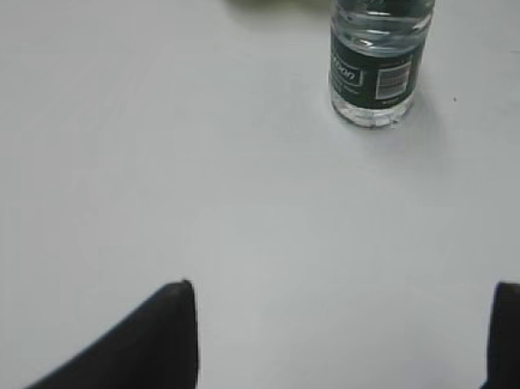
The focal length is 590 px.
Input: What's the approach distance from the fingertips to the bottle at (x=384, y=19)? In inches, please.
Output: 8.6 inches.
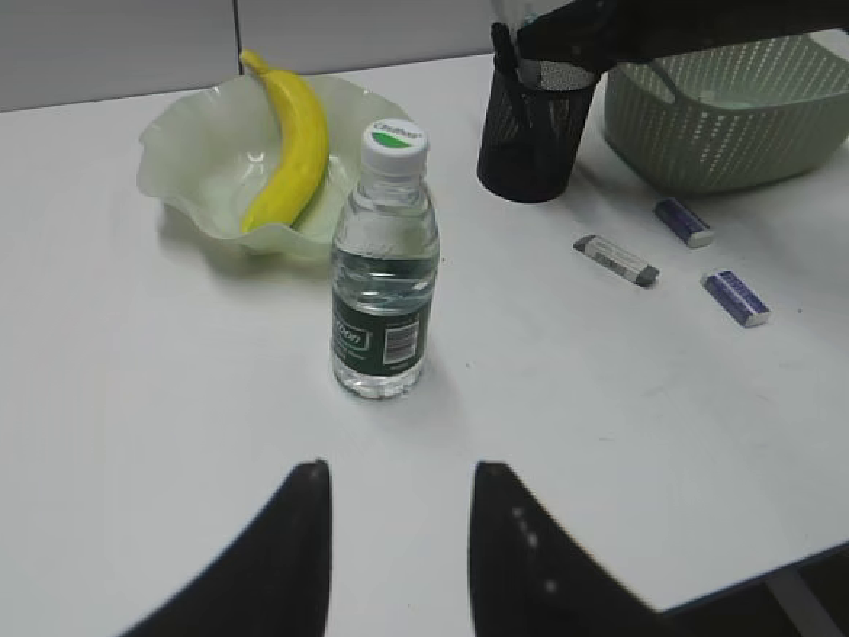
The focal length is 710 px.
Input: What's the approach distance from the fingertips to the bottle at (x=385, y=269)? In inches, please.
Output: 9.8 inches.
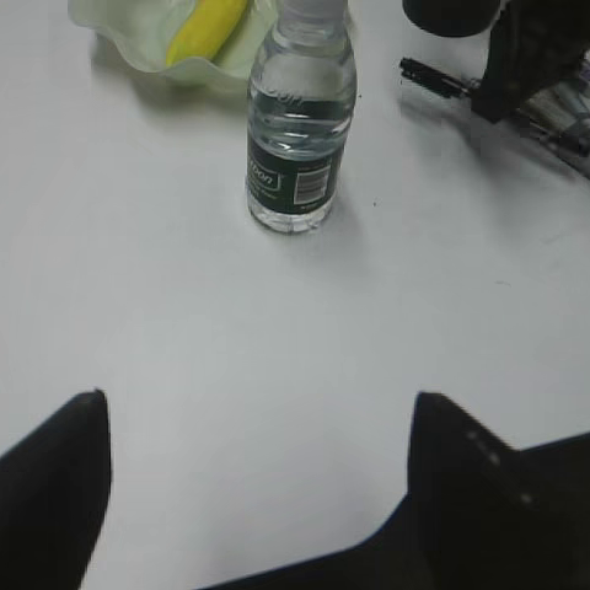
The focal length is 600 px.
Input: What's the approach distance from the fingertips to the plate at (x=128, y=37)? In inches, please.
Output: 16.2 inches.
